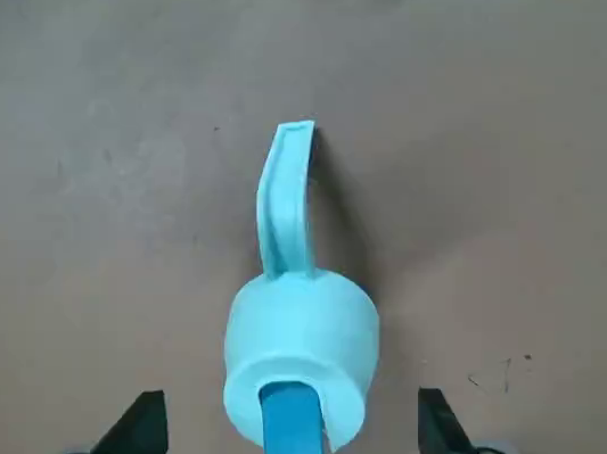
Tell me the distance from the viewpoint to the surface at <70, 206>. The surface at <70, 206> sits about 0.251 m away.
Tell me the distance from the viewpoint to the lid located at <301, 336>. The lid located at <301, 336> sits about 0.156 m away.
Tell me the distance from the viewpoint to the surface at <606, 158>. The surface at <606, 158> sits about 0.215 m away.
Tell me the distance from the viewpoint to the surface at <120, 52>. The surface at <120, 52> sits about 0.264 m away.
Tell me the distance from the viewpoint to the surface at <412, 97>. The surface at <412, 97> sits about 0.235 m away.
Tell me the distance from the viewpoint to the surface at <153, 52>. The surface at <153, 52> sits about 0.261 m away.
